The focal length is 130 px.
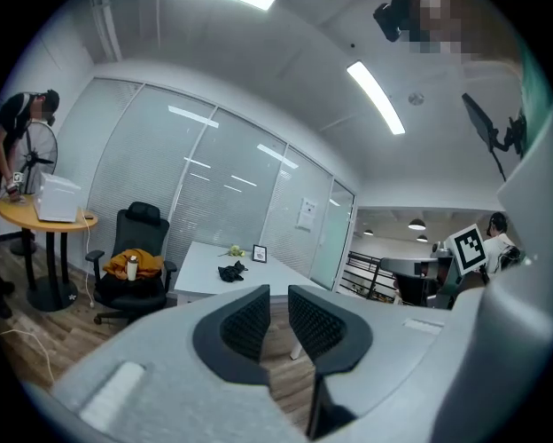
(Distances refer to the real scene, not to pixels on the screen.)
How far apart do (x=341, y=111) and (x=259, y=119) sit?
137.3 centimetres

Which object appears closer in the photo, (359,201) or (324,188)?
(324,188)

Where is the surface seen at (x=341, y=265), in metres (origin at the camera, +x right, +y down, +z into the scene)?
(1.501, 1.026, 2.822)

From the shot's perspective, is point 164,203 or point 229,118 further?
point 229,118

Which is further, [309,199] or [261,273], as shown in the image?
[309,199]

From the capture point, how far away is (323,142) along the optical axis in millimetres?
2247

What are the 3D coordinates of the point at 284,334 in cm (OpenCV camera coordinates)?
(8.1, 127.5, 124.8)

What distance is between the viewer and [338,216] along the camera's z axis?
8.780 feet

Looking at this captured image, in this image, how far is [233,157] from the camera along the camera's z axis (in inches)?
58.97

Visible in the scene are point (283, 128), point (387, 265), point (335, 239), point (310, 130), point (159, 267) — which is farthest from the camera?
point (335, 239)

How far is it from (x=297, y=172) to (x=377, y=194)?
2098mm

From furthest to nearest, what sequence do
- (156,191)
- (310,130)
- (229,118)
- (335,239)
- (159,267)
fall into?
(335,239) > (310,130) > (229,118) > (156,191) > (159,267)

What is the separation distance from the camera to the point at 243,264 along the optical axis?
1136mm

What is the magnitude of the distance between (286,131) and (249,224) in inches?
59.55

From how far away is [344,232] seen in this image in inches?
112.43

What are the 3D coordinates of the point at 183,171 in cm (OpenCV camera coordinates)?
(-101.2, -53.8, 123.4)

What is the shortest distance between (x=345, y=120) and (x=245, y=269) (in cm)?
267.7

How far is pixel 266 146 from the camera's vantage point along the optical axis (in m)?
1.694

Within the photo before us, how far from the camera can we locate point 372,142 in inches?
81.54

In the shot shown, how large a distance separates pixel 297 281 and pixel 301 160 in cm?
179.5

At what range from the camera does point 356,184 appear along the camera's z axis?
9.485ft

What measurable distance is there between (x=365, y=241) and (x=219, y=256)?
23.940 ft

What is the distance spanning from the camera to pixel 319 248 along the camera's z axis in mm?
2385
